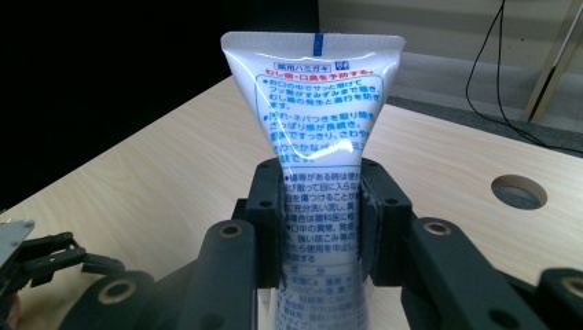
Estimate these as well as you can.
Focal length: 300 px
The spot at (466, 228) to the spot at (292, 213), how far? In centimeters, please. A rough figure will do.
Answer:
28 centimeters
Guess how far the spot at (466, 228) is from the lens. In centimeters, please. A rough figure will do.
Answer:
30 centimeters
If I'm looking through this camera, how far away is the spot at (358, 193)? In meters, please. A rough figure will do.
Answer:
0.09 meters
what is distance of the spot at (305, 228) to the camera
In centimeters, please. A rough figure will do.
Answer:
9 centimeters
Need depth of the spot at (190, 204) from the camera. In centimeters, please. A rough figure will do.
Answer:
40 centimeters
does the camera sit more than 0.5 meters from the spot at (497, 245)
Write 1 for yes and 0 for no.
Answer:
0
